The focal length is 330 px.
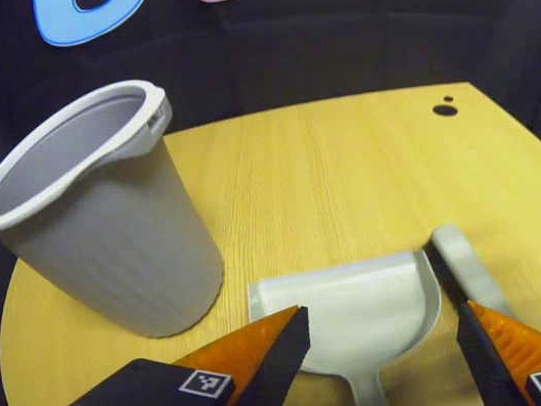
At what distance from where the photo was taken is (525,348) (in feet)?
0.251

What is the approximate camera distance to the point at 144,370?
8.6 cm

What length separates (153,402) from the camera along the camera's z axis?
0.070m

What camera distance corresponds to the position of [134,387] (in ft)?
0.250

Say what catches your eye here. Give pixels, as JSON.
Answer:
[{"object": "grey small broom", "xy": [467, 265]}, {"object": "wooden desktop", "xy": [339, 164]}, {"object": "grey dustpan", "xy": [349, 312]}, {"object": "pale ribbed garbage bin", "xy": [102, 219]}]

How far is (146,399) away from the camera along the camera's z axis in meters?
0.071

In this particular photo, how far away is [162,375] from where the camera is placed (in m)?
0.083

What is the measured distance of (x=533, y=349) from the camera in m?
0.074
